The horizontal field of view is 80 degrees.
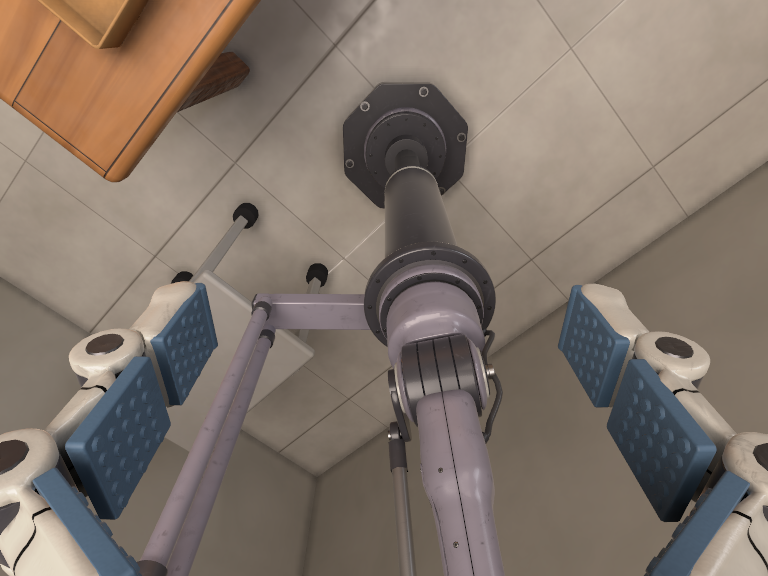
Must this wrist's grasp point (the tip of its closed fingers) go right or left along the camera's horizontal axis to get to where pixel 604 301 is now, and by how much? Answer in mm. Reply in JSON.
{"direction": "right", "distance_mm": 58}

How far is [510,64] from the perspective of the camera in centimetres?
126.4

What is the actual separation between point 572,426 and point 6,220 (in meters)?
1.864

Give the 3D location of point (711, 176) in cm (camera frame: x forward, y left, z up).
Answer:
(141.7, -100.7, 34.3)

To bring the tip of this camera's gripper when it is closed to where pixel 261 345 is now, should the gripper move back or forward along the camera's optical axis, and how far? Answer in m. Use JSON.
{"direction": "forward", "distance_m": 0.450}

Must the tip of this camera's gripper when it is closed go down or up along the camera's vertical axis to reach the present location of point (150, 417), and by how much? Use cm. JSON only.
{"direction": "down", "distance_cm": 2.1}

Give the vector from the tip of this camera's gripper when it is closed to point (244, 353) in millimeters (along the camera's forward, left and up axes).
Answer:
(366, 155, -64)

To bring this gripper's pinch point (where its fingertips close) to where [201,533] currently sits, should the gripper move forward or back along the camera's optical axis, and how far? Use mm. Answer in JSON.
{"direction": "forward", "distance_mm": 239}

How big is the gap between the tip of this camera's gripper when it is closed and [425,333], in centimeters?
34.7

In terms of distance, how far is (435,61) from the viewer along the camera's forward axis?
1.260 metres

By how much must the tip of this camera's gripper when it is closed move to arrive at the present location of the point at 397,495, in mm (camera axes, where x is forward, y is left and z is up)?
(297, -11, -189)

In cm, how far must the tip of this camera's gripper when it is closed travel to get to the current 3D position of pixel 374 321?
46.4

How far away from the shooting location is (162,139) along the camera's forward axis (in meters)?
1.364

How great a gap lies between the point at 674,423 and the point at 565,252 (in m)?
1.564

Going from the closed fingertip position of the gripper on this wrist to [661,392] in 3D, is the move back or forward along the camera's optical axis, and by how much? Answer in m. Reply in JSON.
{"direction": "back", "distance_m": 0.045}

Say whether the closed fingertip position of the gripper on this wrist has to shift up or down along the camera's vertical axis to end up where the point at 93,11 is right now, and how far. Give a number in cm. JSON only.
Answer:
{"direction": "up", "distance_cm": 35.7}

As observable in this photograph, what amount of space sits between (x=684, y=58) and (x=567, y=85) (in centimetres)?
31.3

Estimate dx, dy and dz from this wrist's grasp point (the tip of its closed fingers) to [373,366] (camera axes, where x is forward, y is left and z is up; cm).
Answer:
(164.8, 4.2, -29.7)

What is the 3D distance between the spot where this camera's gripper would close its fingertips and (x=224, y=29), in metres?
0.610

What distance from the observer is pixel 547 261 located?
61.48 inches
